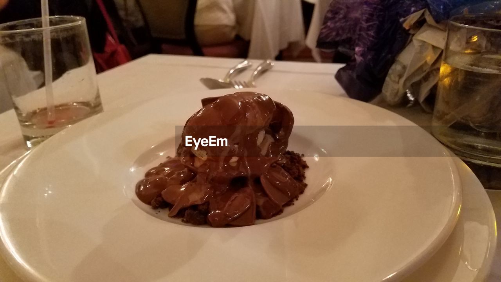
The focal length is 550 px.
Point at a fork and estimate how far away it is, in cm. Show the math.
Location: (253, 76)
Edges: (235, 87), (272, 62)
Apparent size = √((272 − 235)² + (87 − 62)²) = 45 px
Real size ≈ 7.0 cm
Depth = focal length × real size / apparent size = 550 × 7.0 / 45 = 85.6 cm
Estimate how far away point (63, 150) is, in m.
0.558
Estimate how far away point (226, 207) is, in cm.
49.4
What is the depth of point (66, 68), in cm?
66.6
